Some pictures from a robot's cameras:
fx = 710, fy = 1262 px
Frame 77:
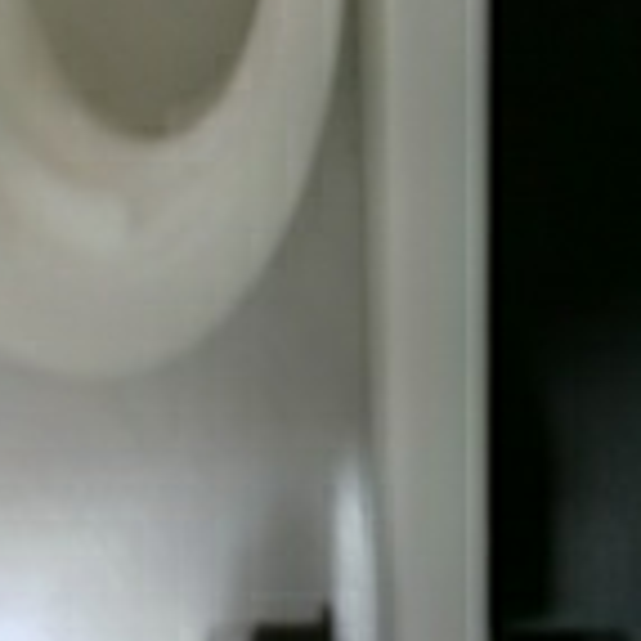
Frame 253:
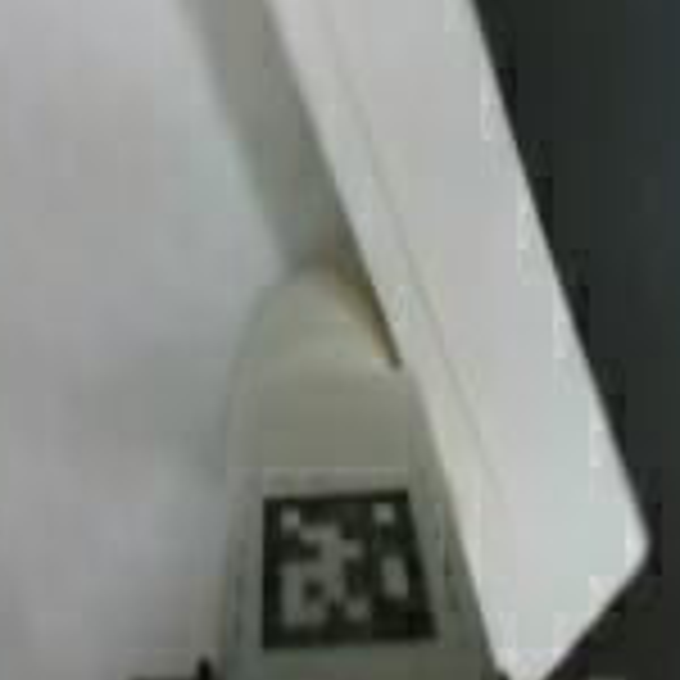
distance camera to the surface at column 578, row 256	15.8 centimeters
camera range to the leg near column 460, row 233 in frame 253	12.3 centimeters
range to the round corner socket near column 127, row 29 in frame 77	7.6 centimeters
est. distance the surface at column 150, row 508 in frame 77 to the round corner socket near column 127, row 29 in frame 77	3.2 centimeters
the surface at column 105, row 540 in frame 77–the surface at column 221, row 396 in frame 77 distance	1.8 centimeters
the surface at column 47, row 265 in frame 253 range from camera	14.0 centimeters
